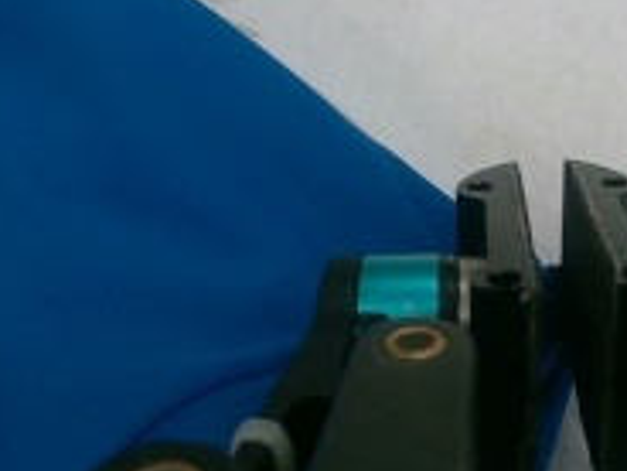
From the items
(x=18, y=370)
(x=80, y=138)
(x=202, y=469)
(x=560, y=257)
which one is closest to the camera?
(x=202, y=469)

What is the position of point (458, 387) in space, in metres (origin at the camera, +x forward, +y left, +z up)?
(0.063, -0.013, -0.013)

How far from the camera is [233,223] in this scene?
0.12m

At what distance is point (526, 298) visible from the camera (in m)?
0.08

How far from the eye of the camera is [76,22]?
0.16m

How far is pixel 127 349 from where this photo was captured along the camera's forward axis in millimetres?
118

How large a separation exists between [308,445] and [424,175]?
0.209 ft

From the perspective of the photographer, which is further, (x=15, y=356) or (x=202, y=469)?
(x=15, y=356)

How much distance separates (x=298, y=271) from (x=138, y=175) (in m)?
0.04

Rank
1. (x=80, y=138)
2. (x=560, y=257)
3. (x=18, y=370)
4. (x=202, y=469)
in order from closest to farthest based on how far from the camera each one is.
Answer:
(x=202, y=469) < (x=560, y=257) < (x=18, y=370) < (x=80, y=138)

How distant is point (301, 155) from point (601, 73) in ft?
0.18

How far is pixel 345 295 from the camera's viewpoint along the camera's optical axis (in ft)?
0.28

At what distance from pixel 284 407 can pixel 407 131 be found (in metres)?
0.08

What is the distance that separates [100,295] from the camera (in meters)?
0.12

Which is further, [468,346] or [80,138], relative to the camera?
[80,138]

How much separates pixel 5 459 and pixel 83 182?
0.05 m

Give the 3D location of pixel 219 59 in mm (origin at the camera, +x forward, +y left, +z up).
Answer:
(140, 16, 32)

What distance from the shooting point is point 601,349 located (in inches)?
3.10

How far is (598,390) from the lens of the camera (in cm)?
8.1

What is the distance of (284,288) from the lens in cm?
11.6

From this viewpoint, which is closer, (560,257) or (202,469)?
(202,469)

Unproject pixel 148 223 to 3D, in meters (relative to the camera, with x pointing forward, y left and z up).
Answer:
(0.130, 0.026, 0.002)

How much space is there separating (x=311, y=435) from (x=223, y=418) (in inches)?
1.48
